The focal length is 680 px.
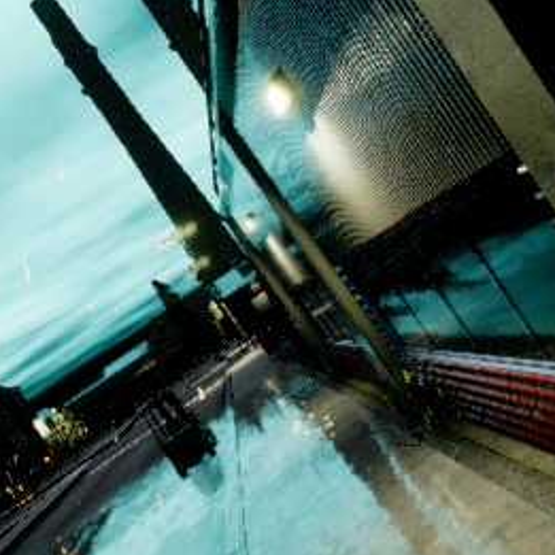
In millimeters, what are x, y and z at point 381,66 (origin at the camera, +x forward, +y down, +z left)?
(4218, -1343, -675)

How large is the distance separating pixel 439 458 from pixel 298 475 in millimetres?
4013

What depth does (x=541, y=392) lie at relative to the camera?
5233mm

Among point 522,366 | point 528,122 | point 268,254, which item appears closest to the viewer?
point 528,122

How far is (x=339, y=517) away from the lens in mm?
8147

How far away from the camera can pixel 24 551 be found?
3142cm

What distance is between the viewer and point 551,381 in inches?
192

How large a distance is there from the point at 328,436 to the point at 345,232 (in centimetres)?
533

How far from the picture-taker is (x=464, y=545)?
5480 mm

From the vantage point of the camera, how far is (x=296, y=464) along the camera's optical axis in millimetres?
11905

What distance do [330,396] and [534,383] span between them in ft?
34.1

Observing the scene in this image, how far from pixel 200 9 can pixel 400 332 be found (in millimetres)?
4799

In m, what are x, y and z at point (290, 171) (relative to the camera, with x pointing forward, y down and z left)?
(8.54, -1.33, -0.22)

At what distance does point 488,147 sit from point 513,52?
45.1 inches

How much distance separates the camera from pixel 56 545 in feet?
86.3

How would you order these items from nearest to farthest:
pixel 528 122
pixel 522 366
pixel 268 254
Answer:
pixel 528 122
pixel 522 366
pixel 268 254

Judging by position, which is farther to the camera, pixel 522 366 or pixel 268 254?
pixel 268 254

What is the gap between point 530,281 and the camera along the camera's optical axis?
445 centimetres

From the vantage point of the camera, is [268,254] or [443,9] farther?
[268,254]

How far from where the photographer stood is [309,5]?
4.69 meters

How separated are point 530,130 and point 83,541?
891 inches

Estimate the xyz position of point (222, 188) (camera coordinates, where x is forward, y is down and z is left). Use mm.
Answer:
(13908, -1792, 943)
